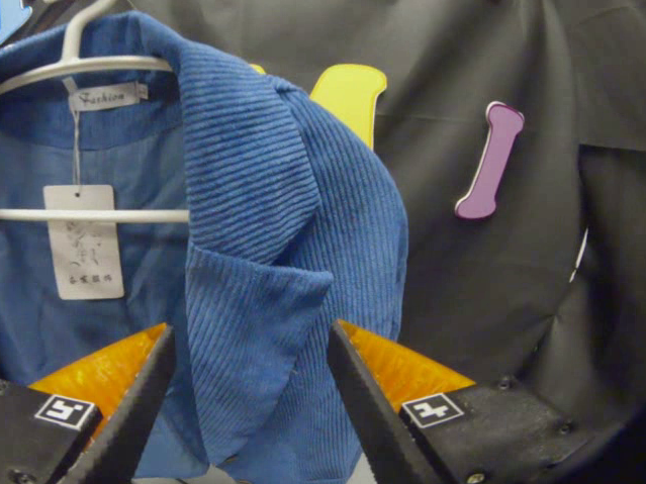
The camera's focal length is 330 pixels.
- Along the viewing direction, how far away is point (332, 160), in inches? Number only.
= 5.9
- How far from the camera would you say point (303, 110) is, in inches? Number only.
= 5.5
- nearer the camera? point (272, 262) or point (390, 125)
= point (272, 262)
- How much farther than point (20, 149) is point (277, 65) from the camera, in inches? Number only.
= 14.9
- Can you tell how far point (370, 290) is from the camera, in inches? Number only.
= 6.6
